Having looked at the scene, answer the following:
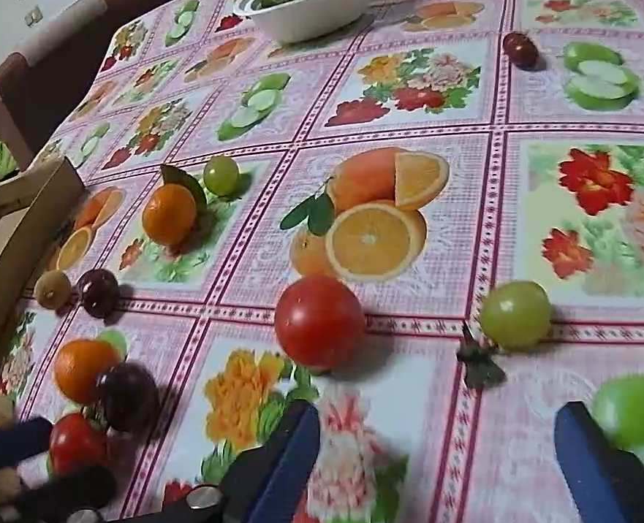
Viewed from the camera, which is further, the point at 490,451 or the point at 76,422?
the point at 76,422

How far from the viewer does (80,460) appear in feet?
0.50

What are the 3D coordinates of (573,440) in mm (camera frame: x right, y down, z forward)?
(57, 43, 88)

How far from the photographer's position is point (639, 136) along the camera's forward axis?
0.581 ft

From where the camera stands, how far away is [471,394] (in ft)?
0.44

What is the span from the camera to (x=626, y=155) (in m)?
0.17

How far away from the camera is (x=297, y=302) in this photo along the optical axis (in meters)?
0.15

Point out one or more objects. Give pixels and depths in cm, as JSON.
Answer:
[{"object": "larger green grape", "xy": [515, 315], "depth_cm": 13.0}]

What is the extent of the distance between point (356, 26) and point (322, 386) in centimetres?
34.6

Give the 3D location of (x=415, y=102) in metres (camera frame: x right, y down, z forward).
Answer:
(0.054, -0.099, 0.262)

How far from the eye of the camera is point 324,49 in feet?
1.19

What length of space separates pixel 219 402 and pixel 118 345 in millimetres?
84

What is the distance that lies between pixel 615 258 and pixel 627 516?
0.385 ft

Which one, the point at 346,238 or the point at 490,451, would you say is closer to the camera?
the point at 490,451

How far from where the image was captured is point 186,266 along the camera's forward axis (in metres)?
0.24

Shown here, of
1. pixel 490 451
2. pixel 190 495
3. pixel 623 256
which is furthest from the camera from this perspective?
pixel 623 256

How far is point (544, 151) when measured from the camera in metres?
0.19

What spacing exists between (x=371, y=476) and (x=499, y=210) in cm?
12.1
